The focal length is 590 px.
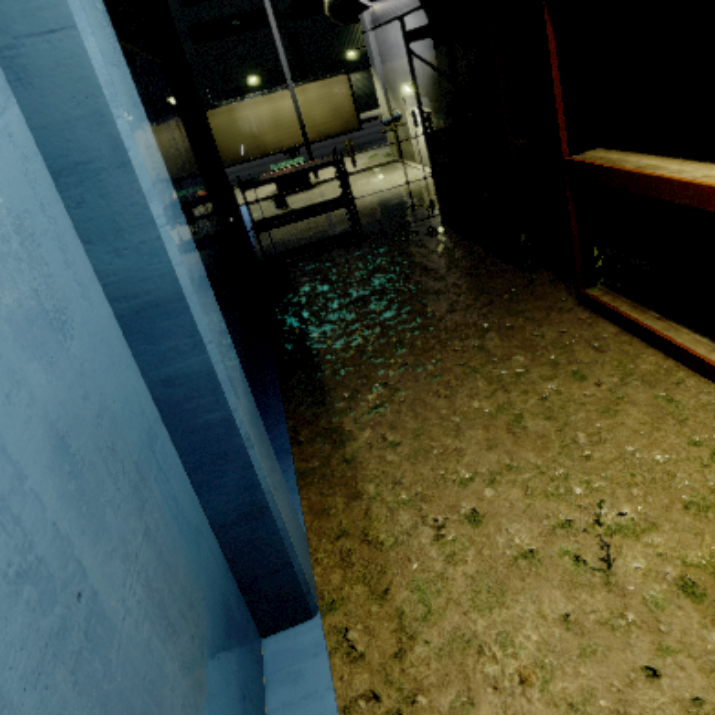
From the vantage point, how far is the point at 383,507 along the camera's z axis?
612 cm

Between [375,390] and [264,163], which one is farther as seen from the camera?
[264,163]

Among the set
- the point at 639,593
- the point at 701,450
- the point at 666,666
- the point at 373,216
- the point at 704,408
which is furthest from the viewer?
the point at 373,216

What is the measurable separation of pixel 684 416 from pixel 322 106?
963 inches

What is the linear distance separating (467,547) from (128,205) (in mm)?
3979

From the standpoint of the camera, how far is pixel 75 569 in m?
2.39

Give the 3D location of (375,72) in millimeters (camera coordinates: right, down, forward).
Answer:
(738, -11346, 22054)

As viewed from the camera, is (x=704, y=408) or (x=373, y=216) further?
(x=373, y=216)

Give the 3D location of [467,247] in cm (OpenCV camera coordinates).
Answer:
(235, -238, 1219)

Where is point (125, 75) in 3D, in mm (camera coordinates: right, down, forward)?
(-1540, -1885, 3773)

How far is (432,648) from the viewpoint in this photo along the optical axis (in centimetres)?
467

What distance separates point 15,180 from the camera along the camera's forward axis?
2850 mm

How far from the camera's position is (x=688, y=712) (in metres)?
3.82

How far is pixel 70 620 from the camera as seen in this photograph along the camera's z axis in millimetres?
2247

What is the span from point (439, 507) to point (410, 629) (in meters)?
1.31

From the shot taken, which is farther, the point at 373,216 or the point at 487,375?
the point at 373,216

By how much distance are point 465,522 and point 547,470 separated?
3.32 ft

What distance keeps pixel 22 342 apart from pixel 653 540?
15.7ft

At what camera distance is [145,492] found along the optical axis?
3.39 meters

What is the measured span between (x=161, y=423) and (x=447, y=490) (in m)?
3.11

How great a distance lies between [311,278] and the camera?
512 inches

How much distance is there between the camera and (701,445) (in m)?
5.65

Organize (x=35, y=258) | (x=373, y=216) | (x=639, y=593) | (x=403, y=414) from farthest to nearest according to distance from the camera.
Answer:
(x=373, y=216) > (x=403, y=414) > (x=639, y=593) > (x=35, y=258)
